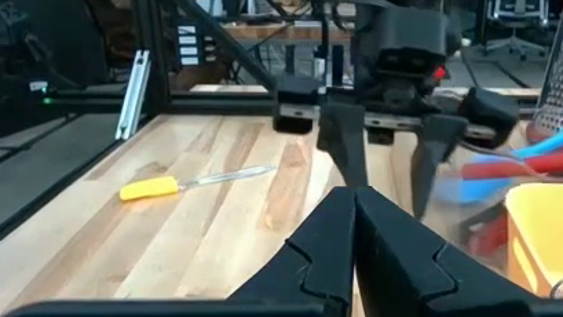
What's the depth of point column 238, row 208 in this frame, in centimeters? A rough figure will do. 47 cm.
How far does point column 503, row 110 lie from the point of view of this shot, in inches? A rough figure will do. 13 in.
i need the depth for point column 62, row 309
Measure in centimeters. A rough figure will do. 4 cm.
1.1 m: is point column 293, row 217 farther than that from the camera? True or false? False.
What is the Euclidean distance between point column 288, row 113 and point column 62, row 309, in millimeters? 329 mm.
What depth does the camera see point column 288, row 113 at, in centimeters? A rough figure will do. 36 cm.
